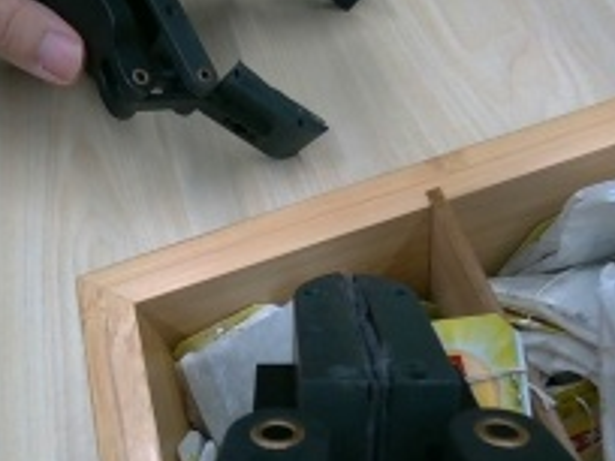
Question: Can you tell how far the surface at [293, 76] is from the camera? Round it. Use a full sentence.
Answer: As far as I can tell, the surface at [293, 76] is 11 inches from the camera.

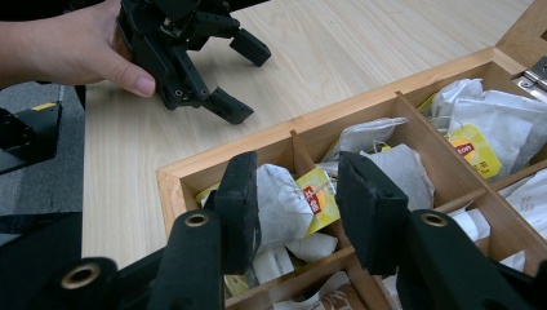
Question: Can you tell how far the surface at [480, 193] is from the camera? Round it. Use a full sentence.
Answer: As far as I can tell, the surface at [480, 193] is 5 inches from the camera.

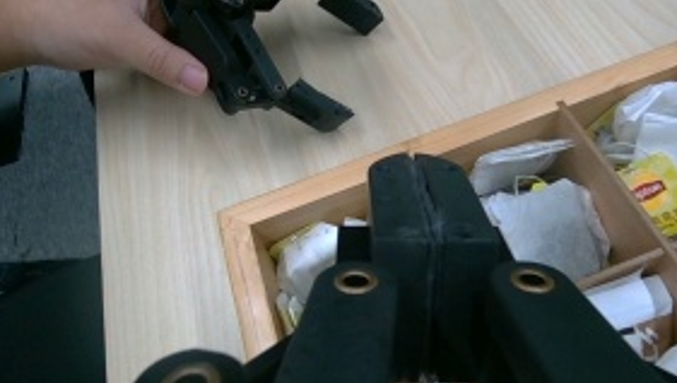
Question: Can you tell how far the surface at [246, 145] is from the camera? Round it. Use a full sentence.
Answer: As far as I can tell, the surface at [246, 145] is 13 inches from the camera.

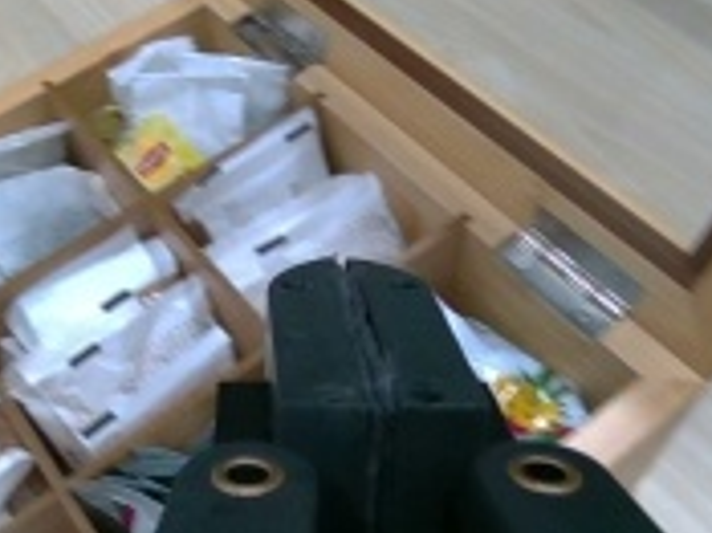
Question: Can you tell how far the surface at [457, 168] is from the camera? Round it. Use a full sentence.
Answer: As far as I can tell, the surface at [457, 168] is 11 inches from the camera.

